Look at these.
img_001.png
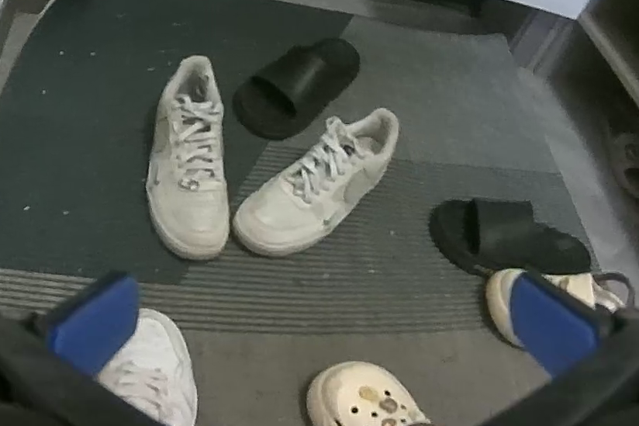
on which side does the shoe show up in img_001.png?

left

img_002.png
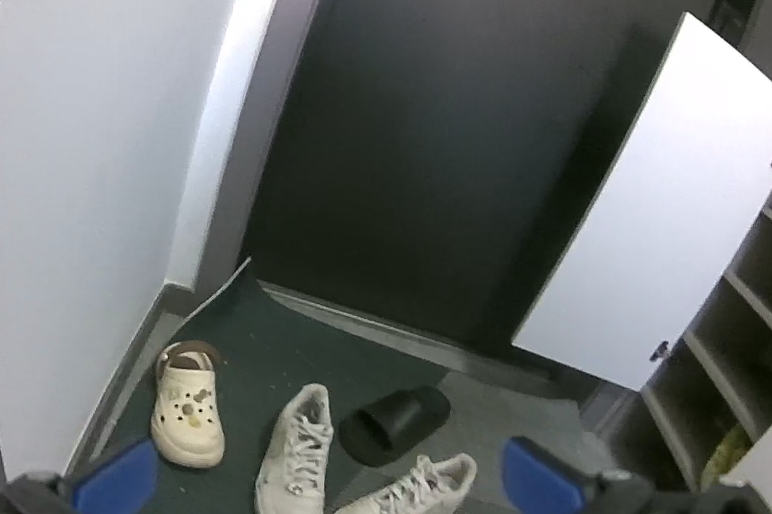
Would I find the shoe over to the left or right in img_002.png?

left

